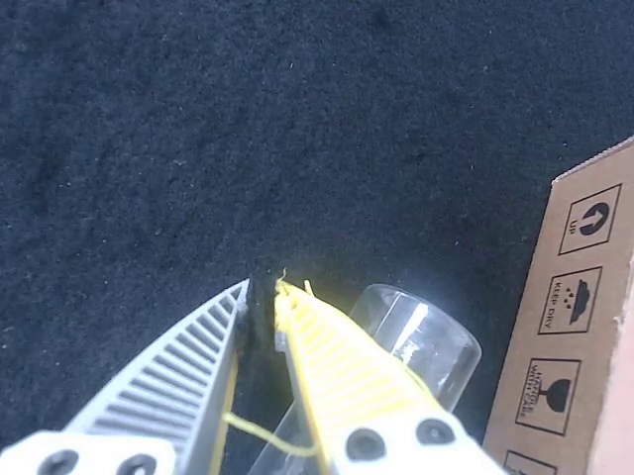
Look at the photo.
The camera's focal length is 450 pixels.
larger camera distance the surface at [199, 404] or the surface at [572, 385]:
surface at [572, 385]
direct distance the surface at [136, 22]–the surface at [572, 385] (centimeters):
20.1
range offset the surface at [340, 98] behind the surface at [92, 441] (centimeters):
11.9
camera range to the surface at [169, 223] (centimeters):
16.4
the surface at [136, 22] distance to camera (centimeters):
18.3
